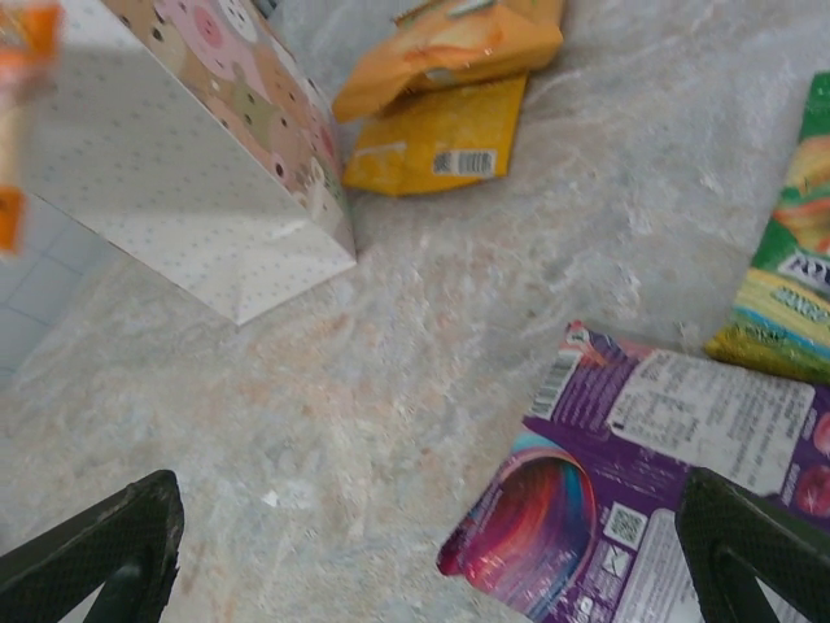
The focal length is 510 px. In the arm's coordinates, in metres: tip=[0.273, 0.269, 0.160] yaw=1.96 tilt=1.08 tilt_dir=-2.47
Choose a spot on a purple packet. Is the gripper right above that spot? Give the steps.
Purple packet: at (649, 469)
Going straight down, the gripper lands at: (578, 560)
Gap right in the image ≈ 0.030 m
Gap up in the image ≈ 0.029 m
Image right, in the arm's axes = (cos(yaw), sin(yaw)) = (cos(1.96), sin(1.96)) = (-0.379, 0.925)
Image up, in the arm's axes = (-sin(yaw), cos(yaw)) = (-0.925, -0.379)
Move = gap right × image right + gap up × image up = 0.030 × (-0.379, 0.925) + 0.029 × (-0.925, -0.379) = (-0.038, 0.017) m
Goal = tip + move = (0.273, 0.269) + (-0.038, 0.017) = (0.235, 0.286) m
Distance to move = √((-0.038)² + 0.017²) = 0.042 m
Lined up (within 0.02 m)? 0.042 ≥ 0.02, so no
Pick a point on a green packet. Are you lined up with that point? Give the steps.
Green packet: at (791, 273)
Going straight down, the gripper lands at: (578, 560)
Gap right in the image ≈ 0.098 m
Gap up in the image ≈ 0.100 m
Image right, in the arm's axes = (cos(yaw), sin(yaw)) = (cos(1.96), sin(1.96)) = (-0.379, 0.925)
Image up, in the arm's axes = (-sin(yaw), cos(yaw)) = (-0.925, -0.379)
Move = gap right × image right + gap up × image up = 0.098 × (-0.379, 0.925) + 0.100 × (-0.925, -0.379) = (-0.130, 0.053) m
Goal = tip + move = (0.273, 0.269) + (-0.130, 0.053) = (0.143, 0.322) m
Distance to move = √((-0.130)² + 0.053²) = 0.140 m
Lined up (within 0.02 m)? 0.140 ≥ 0.02, so no
